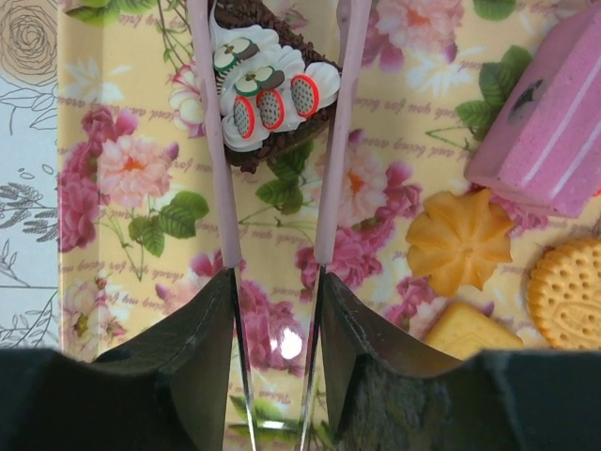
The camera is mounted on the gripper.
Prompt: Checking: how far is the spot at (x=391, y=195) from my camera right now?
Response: 16.5 cm.

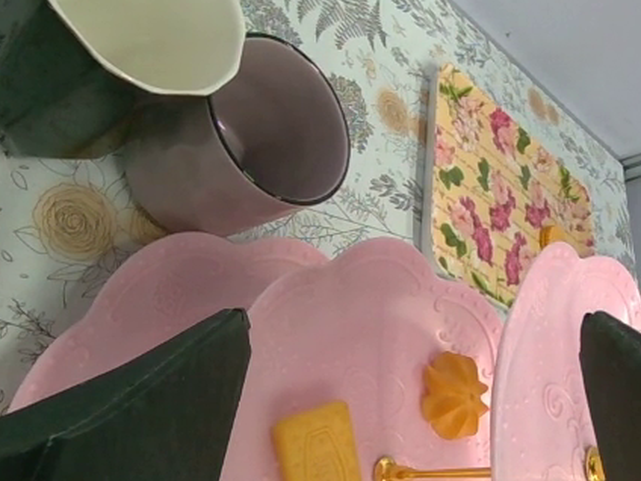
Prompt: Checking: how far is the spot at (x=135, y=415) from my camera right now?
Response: 9.6 cm.

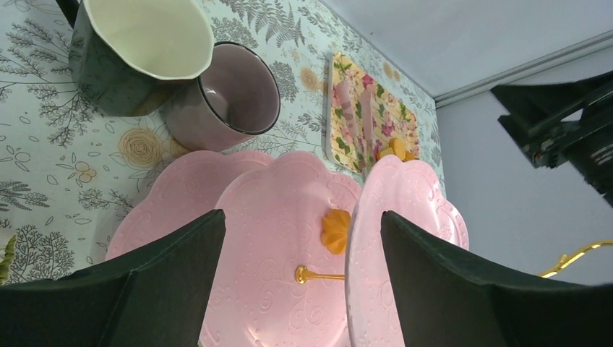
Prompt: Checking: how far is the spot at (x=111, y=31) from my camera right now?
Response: 23.9 cm.

